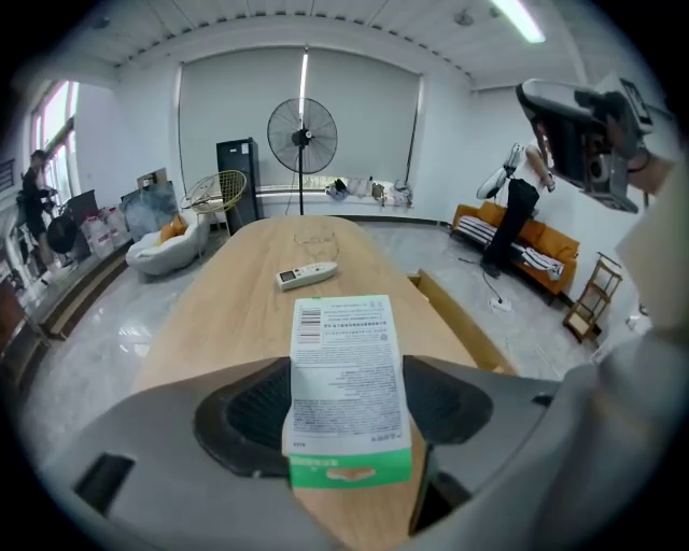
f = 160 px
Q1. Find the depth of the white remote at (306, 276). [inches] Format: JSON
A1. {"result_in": 12.0}

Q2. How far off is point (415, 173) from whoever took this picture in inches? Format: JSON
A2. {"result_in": 87.2}

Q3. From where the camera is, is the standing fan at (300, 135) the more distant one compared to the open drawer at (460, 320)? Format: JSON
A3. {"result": true}

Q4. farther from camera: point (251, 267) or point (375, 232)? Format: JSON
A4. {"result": "point (375, 232)"}

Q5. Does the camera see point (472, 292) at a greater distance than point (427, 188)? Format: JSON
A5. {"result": false}

